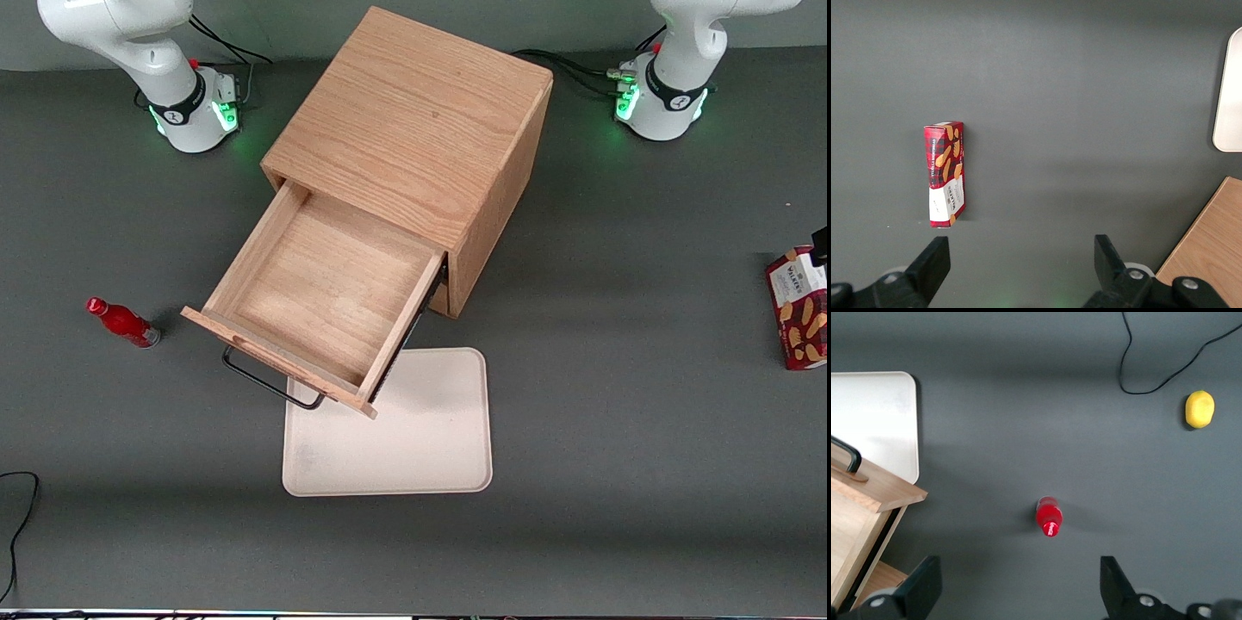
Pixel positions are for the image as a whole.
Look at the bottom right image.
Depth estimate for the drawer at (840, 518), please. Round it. Around 43cm.
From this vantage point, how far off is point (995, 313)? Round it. Around 62cm.
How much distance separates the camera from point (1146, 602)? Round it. Around 9cm.
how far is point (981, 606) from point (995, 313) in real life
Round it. Around 70cm.
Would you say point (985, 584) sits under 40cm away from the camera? No.
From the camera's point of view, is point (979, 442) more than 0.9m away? No.
